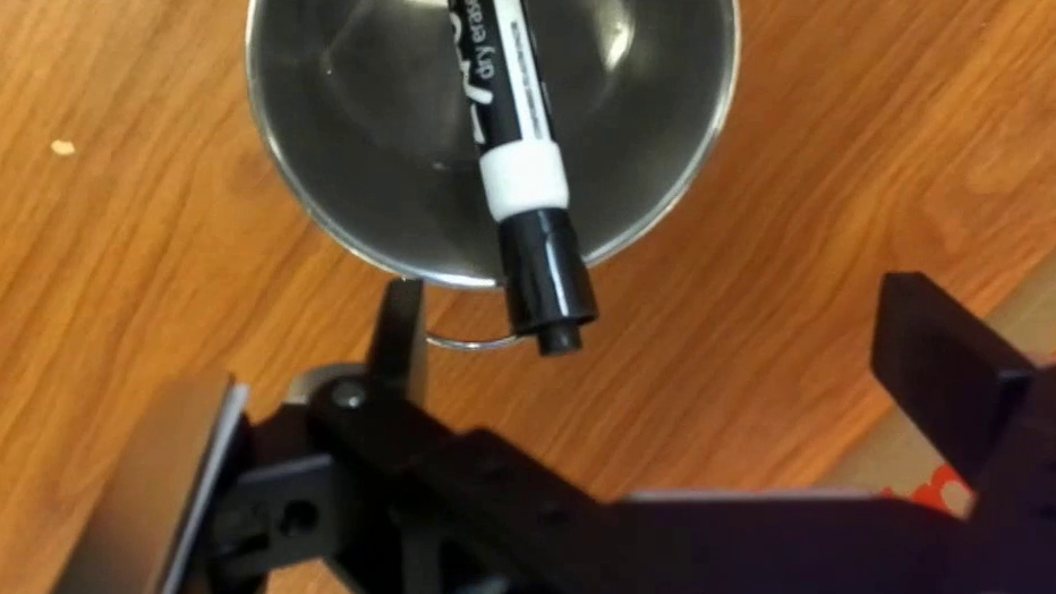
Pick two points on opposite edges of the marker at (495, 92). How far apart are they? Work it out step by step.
Actual size ≈ 1.5 cm
Opposite edges: (469, 98), (541, 83)
Size in pixels = √((541 − 469)² + (98 − 83)²) = 74 px
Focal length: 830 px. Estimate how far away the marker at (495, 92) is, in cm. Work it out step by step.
Depth = focal length × actual size ÷ size in pixels = 830 × 1.5 ÷ 74 = 16.8 cm
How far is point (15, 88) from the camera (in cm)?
21.9
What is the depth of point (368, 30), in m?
0.21
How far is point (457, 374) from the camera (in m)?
0.27
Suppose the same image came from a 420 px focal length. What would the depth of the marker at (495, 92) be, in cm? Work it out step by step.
Depth = focal length × actual size ÷ size in pixels = 420 × 1.5 ÷ 74 = 8.5 cm
